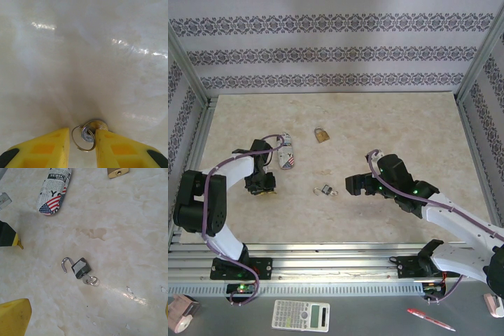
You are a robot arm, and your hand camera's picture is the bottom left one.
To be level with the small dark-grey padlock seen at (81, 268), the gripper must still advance 152 millimeters.
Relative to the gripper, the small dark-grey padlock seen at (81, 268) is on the left.
